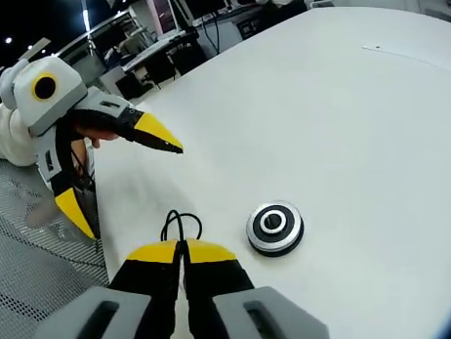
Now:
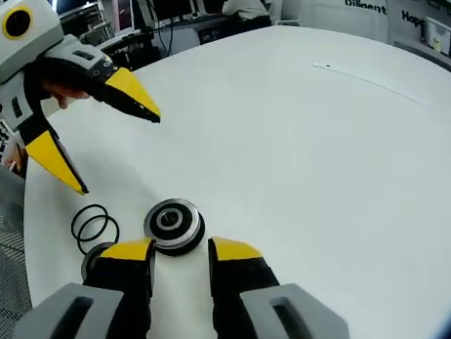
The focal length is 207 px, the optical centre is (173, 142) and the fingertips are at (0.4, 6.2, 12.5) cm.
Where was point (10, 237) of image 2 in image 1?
[73, 248]
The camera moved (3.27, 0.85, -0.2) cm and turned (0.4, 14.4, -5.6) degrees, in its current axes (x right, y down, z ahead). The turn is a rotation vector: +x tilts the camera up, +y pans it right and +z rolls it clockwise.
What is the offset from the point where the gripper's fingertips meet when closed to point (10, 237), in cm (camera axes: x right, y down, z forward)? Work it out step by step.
In image 1: (73, 248)
Lens distortion: too large to triangulate
Estimated depth ≈ 18.3 cm
Right of the camera ≈ -21.1 cm
Down from the camera ≈ 12.3 cm
From the fingertips = (right, down, depth) - fingertips = (-21.1, 12.3, 18.3) - (0.4, 6.2, 12.5) = (-21.5, 6.1, 5.8) cm
Between the fingers? no
